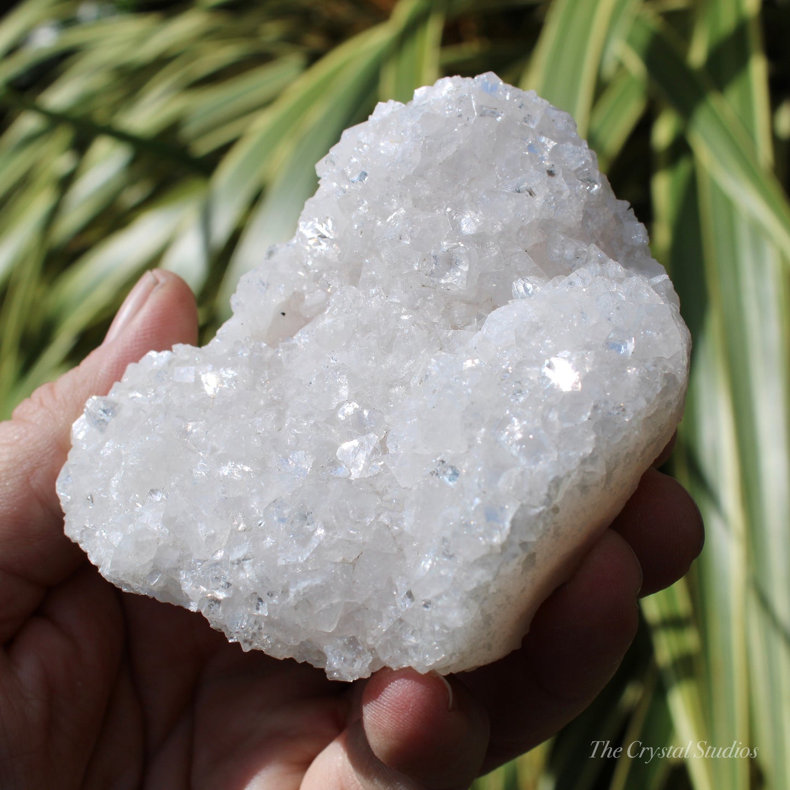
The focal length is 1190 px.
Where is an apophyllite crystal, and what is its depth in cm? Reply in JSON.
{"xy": [399, 401], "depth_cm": 19.0}
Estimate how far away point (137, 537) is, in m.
0.188
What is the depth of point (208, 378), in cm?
19.9
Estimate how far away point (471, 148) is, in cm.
19.7
